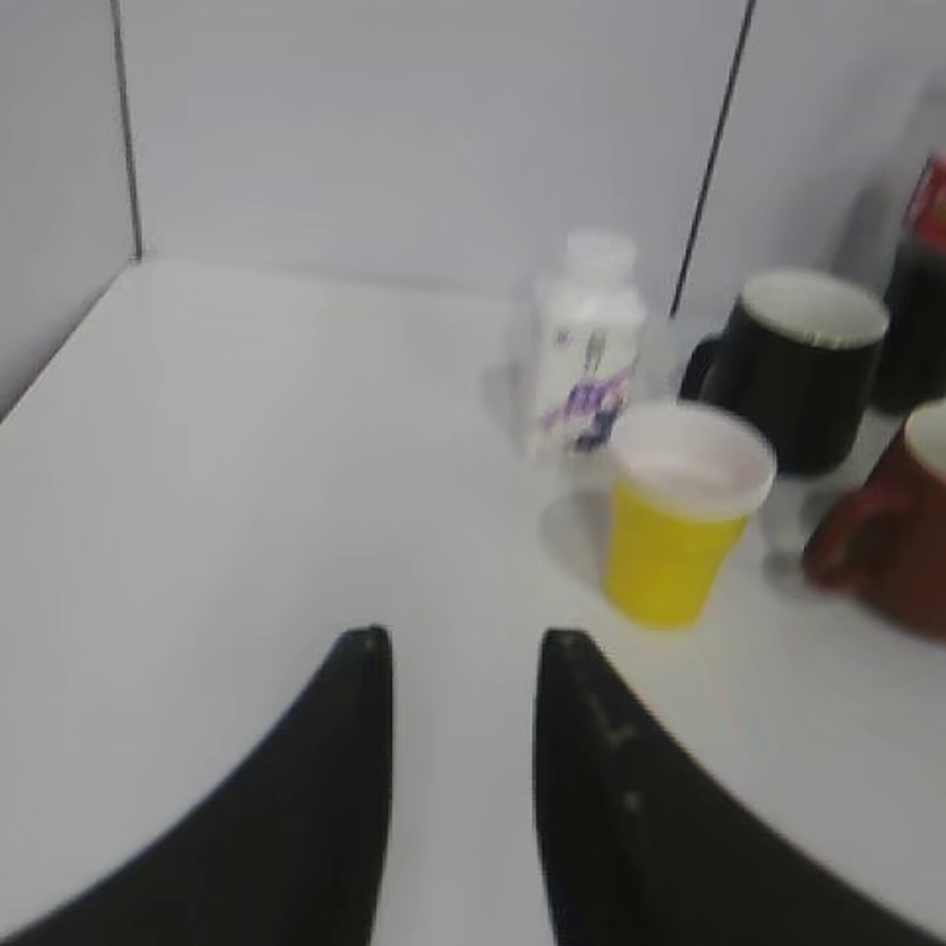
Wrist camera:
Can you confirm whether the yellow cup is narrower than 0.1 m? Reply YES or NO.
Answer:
YES
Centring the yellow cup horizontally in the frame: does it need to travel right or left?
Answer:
left
